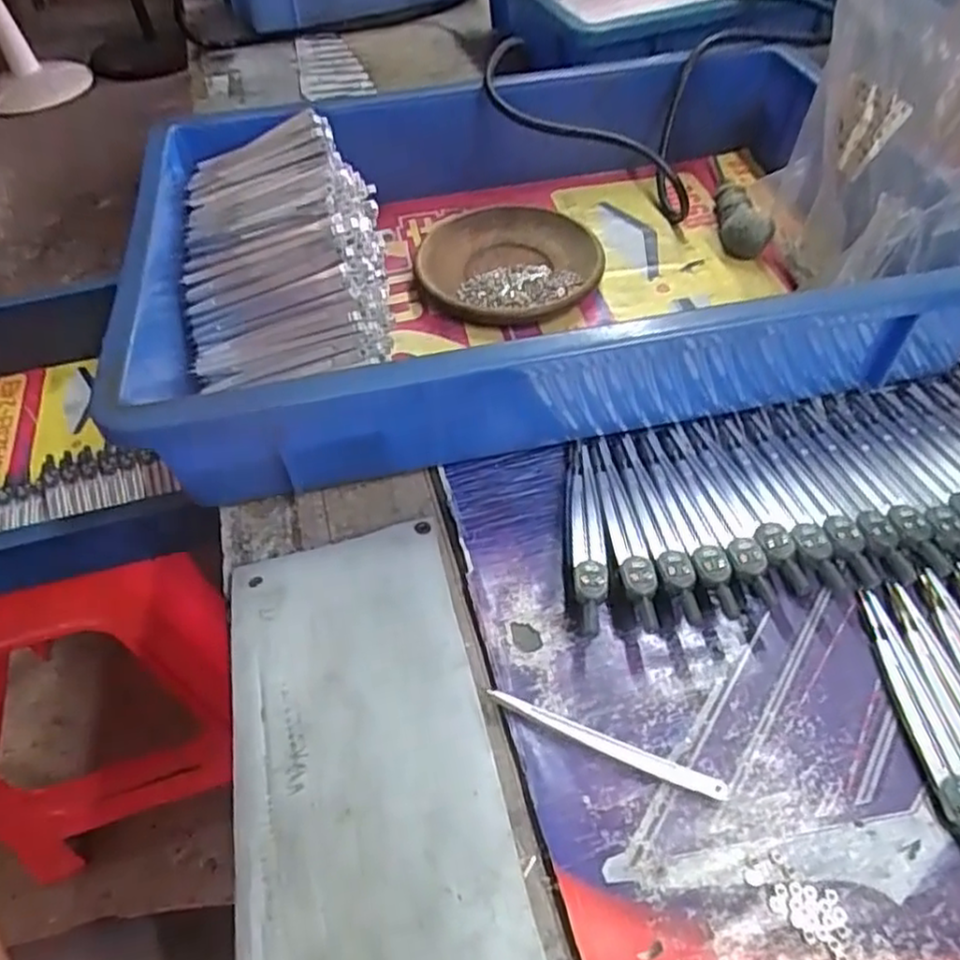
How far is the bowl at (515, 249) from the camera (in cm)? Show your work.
Opposite edges: (413, 267), (604, 267)
Real span across the line of sight ≈ 12.1 cm
Apparent span = 604 - 413 = 191 px
Focal length ≈ 720 px
Depth = focal length × real span / apparent span = 720 × 12.1 / 191 = 45.6 cm
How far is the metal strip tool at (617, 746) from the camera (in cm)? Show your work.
Opposite edges: (490, 699), (727, 795)
Real span across the line of sight ≈ 9.7 cm
Apparent span = √((727 - 490)² + (795 - 699)²) = 256 px
Depth = focal length × real span / apparent span = 720 × 9.7 / 256 = 27.3 cm
